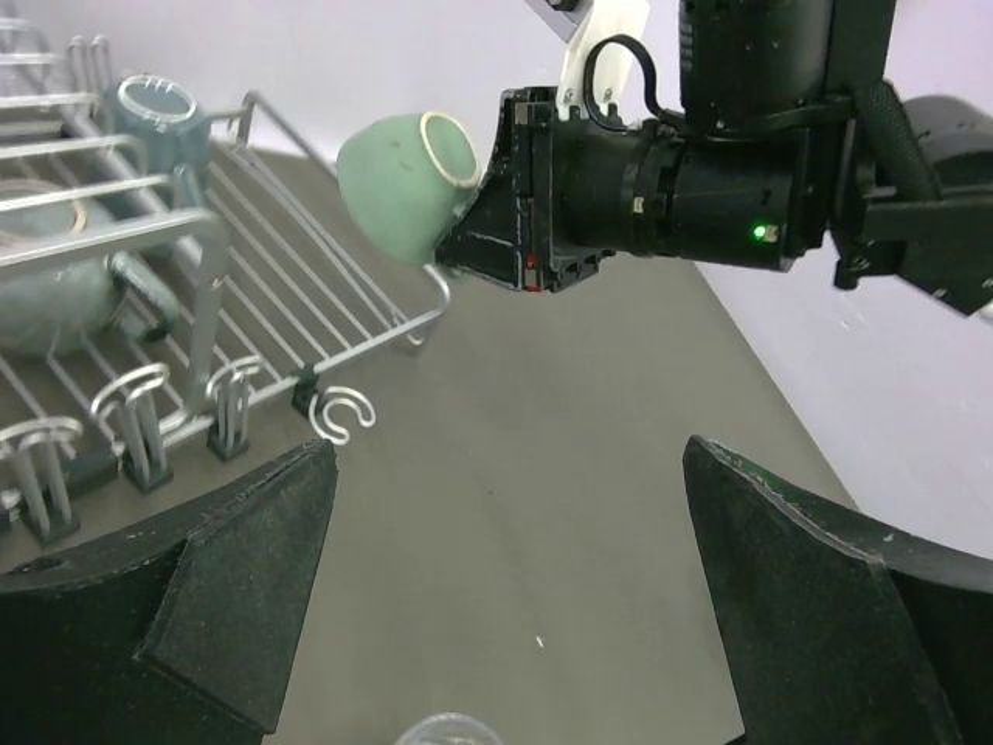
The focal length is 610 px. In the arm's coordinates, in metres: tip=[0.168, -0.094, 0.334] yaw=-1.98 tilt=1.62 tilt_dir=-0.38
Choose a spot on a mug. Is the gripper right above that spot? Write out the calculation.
Mug: pixel (408, 169)
Where the gripper would land: (267, 734)
Offset right in the picture ~ -0.031 m (as if seen from straight overhead; perspective puts the point's pixel right of the landing spot)
Offset up in the picture ~ 0.232 m
Picture right, in the arm's axes = (cos(yaw), sin(yaw)) = (cos(-1.98), sin(-1.98)) = (-0.398, -0.917)
Picture up, in the arm's axes = (-sin(yaw), cos(yaw)) = (0.917, -0.398)
Move = offset right * picture right + offset up * picture up = -0.031 * (-0.398, -0.917) + 0.232 * (0.917, -0.398) = (0.225, -0.064) m
Goal = tip + move = (0.168, -0.094) + (0.225, -0.064) = (0.393, -0.158) m
Length of the move = sqrt(0.225**2 + (-0.064)**2) = 0.234 m
Lined up (within 0.02 m)? 0.234 >= 0.02, so no
